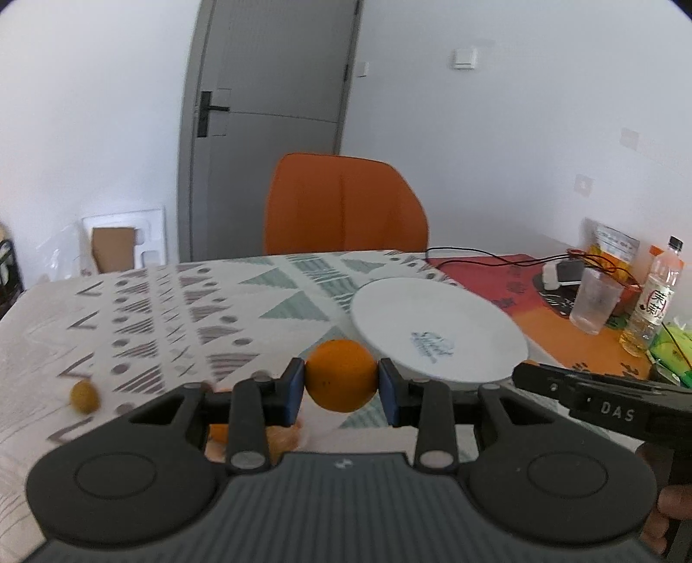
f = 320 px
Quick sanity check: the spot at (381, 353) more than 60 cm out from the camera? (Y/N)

N

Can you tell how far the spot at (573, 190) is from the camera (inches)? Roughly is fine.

27

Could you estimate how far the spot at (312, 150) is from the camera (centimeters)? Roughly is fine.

164

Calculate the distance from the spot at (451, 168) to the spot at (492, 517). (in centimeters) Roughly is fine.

119

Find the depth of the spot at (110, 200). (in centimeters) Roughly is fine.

123

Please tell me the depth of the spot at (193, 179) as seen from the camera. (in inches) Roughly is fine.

55

